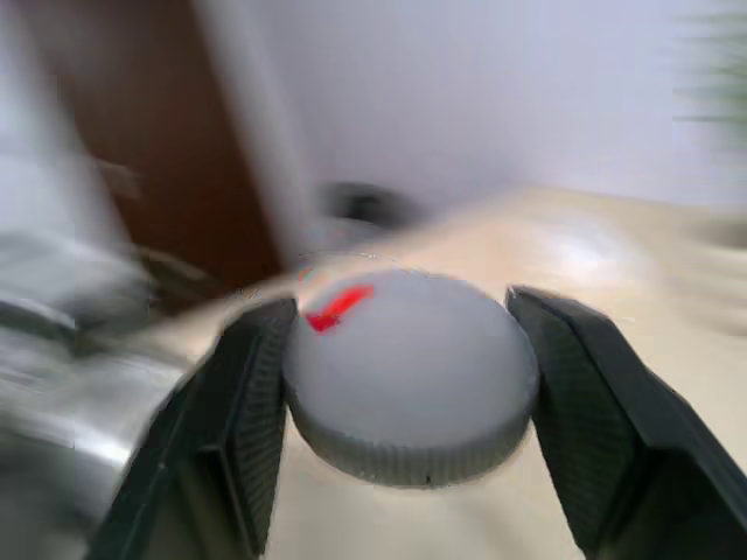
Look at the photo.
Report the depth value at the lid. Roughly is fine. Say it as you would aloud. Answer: eight centimetres
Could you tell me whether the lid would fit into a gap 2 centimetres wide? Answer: no
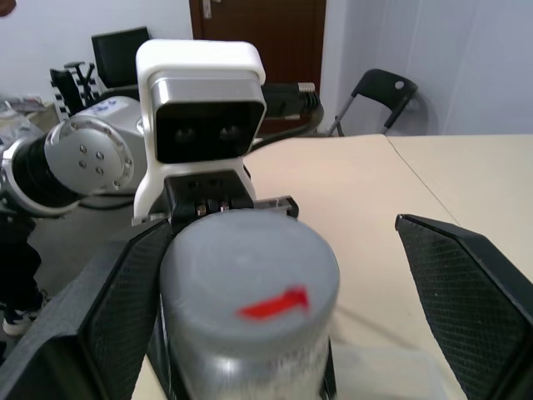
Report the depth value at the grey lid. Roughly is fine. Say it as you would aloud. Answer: eight centimetres
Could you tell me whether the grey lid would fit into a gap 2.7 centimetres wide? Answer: no
